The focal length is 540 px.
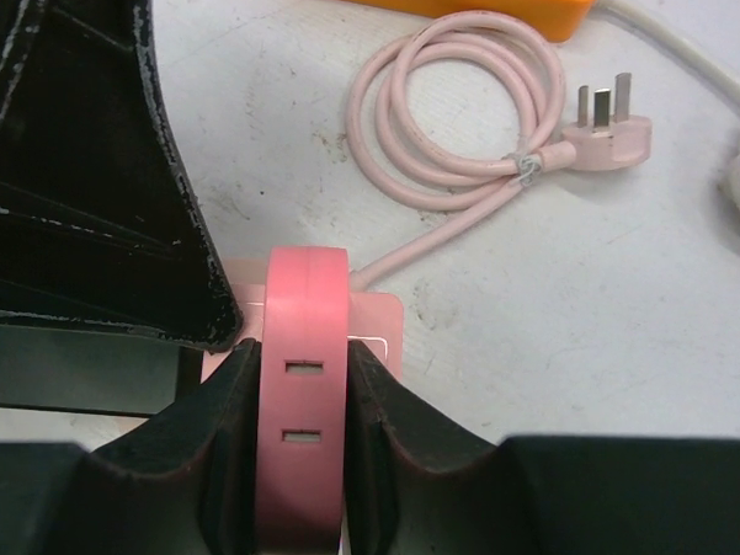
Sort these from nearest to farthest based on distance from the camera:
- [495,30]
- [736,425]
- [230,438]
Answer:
[230,438], [736,425], [495,30]

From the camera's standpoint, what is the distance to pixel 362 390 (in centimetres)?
10.2

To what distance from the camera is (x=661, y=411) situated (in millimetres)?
252

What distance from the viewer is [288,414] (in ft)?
0.326

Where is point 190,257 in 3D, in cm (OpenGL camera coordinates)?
(-4.5, 0.5, -13.1)

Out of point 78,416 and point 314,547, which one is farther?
point 78,416

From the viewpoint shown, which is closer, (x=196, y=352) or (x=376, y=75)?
(x=196, y=352)

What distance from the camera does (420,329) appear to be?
250mm

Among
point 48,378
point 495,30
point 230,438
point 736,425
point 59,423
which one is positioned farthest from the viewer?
point 495,30

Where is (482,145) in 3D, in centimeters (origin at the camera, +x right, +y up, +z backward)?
(5.4, 6.5, -27.0)

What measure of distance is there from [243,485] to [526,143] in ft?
0.738

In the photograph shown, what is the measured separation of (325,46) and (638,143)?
155 mm

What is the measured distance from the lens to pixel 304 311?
0.102 metres

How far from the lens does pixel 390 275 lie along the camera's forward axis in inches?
10.01

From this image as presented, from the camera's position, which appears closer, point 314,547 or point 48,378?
point 314,547

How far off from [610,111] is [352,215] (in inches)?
4.91

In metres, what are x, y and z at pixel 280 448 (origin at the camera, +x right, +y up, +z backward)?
(-0.017, -0.032, -0.099)

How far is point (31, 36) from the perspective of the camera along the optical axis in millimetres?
85

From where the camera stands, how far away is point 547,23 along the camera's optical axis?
10.73 inches

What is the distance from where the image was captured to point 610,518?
0.032m

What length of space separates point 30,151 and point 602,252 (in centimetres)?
24.2

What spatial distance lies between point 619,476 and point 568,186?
0.839 ft

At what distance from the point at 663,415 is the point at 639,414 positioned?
0.010 metres
